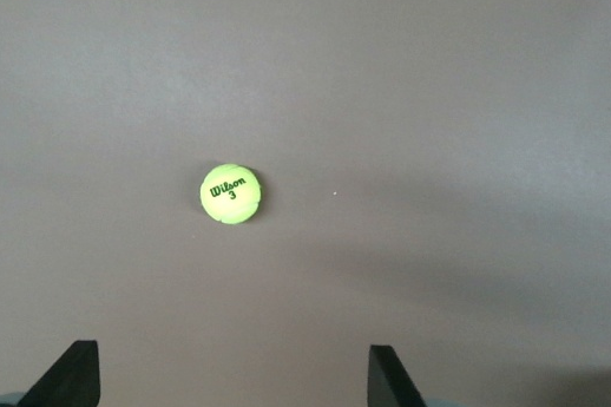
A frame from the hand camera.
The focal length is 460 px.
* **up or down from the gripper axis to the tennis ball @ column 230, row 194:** up
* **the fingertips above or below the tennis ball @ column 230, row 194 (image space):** below
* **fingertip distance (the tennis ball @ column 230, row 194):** 346 mm
